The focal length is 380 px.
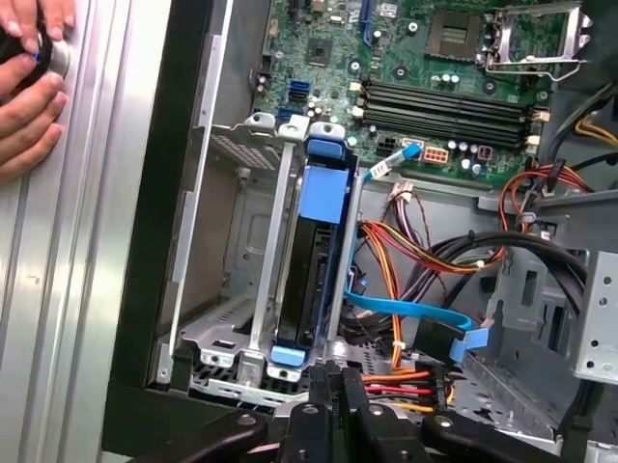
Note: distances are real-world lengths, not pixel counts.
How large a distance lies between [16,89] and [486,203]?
42.3 cm

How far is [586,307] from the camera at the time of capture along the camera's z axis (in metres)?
0.178

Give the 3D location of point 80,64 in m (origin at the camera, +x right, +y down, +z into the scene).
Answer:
(-0.219, -0.166, 0.362)

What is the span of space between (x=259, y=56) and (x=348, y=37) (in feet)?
0.256

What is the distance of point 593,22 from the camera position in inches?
11.22

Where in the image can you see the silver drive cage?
[266,241]

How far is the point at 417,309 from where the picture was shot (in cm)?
22.4

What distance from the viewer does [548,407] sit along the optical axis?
0.801 ft

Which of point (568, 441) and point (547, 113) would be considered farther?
point (547, 113)

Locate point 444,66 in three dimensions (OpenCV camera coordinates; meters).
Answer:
(0.115, -0.145, 0.321)

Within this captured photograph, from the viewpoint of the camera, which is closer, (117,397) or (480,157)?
(117,397)

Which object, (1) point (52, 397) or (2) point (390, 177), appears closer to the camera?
(2) point (390, 177)

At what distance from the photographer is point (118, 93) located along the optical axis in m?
0.361

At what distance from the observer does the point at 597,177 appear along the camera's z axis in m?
0.323

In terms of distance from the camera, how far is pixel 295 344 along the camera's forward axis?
0.195 meters

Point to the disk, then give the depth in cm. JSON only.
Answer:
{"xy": [323, 193], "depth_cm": 19.0}

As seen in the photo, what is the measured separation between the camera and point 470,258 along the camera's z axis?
0.314 m

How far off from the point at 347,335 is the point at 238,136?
17.1 centimetres

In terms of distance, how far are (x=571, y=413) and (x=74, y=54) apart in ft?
1.571
